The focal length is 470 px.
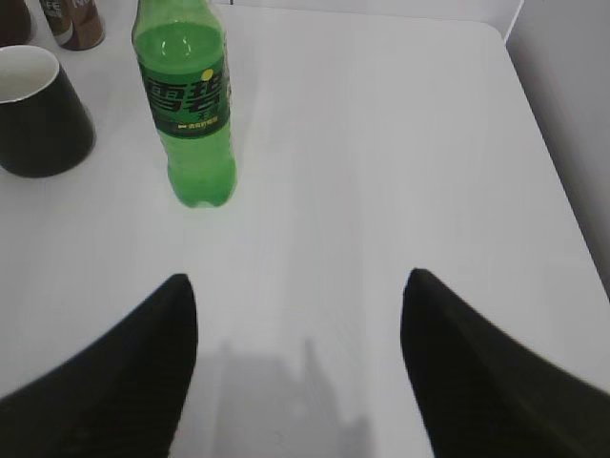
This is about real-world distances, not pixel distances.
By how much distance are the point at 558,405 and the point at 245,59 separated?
1.775ft

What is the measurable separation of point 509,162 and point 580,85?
0.132 metres

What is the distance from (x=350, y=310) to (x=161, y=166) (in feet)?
0.746

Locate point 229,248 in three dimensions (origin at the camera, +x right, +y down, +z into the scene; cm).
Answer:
(-6.6, 3.1, 39.5)

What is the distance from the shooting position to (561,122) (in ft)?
1.730

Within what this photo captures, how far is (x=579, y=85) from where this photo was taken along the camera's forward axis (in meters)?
0.505

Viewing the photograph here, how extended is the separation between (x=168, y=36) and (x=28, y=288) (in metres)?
0.228

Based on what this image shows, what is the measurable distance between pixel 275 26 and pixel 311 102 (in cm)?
15.3

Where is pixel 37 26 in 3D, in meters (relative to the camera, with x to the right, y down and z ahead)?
(-0.335, -0.230, 0.585)

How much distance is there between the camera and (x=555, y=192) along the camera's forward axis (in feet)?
1.455

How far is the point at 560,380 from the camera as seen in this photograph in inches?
3.03

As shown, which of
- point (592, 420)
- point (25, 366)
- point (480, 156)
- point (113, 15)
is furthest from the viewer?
point (113, 15)

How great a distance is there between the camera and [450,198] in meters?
0.435

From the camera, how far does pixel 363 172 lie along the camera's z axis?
0.453 metres

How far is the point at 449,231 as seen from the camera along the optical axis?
16.23 inches

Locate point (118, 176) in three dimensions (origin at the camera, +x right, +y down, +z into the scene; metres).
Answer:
(-0.176, -0.032, 0.440)

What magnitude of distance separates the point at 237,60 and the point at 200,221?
0.237 meters

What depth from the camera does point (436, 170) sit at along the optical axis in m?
0.457

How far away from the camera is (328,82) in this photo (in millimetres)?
535

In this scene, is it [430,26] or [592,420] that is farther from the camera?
[430,26]

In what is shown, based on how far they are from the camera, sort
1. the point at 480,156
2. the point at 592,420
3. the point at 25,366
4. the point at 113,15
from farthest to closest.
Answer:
1. the point at 113,15
2. the point at 480,156
3. the point at 25,366
4. the point at 592,420

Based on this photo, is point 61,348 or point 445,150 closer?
point 61,348
